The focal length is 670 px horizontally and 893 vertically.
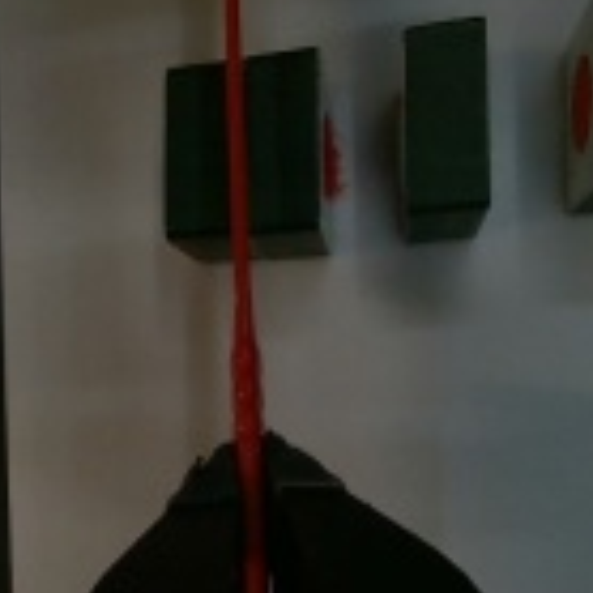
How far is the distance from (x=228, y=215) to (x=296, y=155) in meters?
0.02

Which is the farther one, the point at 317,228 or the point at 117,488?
the point at 117,488

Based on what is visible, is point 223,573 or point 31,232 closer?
point 223,573

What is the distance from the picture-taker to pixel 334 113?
0.22 meters

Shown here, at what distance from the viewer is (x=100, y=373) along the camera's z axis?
22.4cm

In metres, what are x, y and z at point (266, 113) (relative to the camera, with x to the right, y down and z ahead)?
(-0.008, -0.036, 0.183)

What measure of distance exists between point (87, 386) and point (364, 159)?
108 millimetres

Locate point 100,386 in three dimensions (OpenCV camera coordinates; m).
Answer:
(-0.068, 0.023, 0.224)

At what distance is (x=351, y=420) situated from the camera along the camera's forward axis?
210mm

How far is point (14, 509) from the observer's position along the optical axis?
0.737ft

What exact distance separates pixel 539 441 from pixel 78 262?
15.5 cm

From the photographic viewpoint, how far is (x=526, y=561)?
19.8 centimetres

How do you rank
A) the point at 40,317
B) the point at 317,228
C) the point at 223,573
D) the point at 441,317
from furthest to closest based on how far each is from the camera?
the point at 40,317 > the point at 441,317 > the point at 317,228 > the point at 223,573

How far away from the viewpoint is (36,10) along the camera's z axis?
0.24m

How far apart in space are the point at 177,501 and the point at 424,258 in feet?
0.41

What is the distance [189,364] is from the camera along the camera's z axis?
0.22 m

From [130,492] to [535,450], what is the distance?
0.13 metres

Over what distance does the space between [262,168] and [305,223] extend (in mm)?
16

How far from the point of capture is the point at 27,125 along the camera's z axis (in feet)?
0.78

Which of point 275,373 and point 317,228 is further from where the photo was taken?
point 275,373

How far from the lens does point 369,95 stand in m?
0.22

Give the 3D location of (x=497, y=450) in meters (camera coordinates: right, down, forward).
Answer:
(0.059, 0.034, 0.202)

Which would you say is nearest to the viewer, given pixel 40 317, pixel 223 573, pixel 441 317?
pixel 223 573
